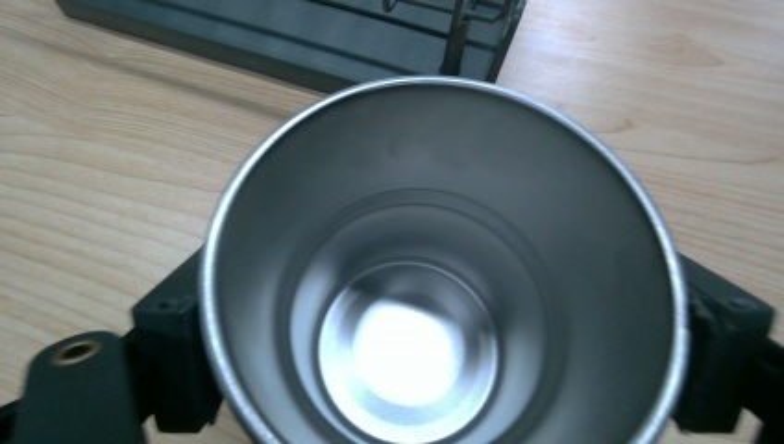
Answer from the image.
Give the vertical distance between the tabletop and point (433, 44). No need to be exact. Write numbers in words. one inch
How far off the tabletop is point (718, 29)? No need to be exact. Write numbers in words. zero inches
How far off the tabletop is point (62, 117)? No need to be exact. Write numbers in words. zero inches
